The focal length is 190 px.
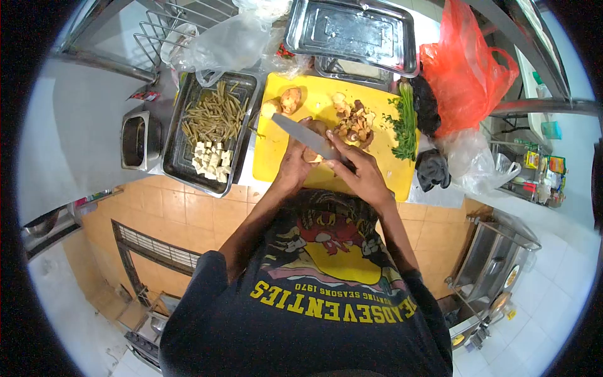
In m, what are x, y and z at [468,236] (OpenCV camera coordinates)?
(1.638, 0.509, 1.490)

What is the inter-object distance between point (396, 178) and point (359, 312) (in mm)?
402

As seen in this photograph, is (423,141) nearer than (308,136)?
No

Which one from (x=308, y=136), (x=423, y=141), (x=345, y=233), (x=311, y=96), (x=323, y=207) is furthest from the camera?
(x=423, y=141)

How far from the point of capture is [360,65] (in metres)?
0.45

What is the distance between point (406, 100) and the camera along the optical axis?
447mm

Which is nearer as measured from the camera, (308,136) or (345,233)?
(308,136)

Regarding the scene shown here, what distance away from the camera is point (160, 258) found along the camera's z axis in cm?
156.9

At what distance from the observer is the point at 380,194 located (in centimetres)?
34.0

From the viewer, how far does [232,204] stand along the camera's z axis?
58.08 inches

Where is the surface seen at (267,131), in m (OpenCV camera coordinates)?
(-0.116, -0.145, 0.474)

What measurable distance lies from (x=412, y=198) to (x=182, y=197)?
5.543ft

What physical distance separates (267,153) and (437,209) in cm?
156.2

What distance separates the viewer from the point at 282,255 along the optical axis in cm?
27.8

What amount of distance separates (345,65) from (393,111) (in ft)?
0.61

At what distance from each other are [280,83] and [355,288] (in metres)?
0.49

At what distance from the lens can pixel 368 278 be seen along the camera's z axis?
25.6 cm

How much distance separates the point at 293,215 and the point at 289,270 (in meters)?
0.14

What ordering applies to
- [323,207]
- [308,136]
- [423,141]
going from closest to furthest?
[308,136], [323,207], [423,141]

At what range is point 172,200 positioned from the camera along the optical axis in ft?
4.45

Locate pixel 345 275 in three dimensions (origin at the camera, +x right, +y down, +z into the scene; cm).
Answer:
(4.7, 12.4, 25.2)

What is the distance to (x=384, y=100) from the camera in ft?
1.52
